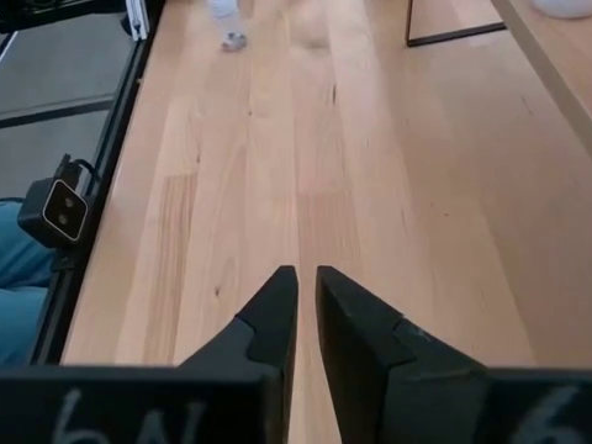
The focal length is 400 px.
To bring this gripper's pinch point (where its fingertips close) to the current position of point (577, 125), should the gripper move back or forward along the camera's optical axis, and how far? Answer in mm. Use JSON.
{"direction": "forward", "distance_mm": 66}

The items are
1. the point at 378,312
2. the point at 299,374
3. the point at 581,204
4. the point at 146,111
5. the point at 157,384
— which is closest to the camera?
the point at 157,384

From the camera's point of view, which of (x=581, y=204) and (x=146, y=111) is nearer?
(x=581, y=204)

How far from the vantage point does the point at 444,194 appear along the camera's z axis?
32.6 cm

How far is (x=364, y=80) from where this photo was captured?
41.7 cm

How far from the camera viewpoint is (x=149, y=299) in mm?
312

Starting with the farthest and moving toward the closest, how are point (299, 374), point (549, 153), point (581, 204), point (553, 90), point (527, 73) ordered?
point (527, 73)
point (549, 153)
point (581, 204)
point (299, 374)
point (553, 90)

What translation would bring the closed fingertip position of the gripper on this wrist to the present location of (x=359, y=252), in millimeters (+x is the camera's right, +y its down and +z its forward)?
(44, 4, 198)

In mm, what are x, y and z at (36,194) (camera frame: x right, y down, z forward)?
(-218, -23, 322)

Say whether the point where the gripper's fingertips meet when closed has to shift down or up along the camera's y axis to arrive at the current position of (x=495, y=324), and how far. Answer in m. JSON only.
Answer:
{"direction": "down", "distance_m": 0.047}

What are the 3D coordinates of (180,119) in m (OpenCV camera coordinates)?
(-0.126, -0.113, 0.432)

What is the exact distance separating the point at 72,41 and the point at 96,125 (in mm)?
896

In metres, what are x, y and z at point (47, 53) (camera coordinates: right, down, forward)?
(-1.450, -0.983, 2.239)

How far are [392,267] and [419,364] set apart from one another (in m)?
0.24

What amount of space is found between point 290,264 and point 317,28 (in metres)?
0.32

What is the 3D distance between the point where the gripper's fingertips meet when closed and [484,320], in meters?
0.20

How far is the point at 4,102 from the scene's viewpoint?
6.606 feet

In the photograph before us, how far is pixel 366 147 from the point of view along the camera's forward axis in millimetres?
366

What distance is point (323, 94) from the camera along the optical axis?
1.362 feet

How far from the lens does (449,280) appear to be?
0.28 metres

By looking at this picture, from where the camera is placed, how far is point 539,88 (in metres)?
0.37

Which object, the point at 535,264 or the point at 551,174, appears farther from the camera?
the point at 551,174

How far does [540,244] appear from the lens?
0.951 feet

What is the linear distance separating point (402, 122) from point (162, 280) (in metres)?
0.26

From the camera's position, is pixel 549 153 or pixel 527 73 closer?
pixel 549 153

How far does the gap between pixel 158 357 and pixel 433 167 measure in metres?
0.26

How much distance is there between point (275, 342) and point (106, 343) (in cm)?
27.9
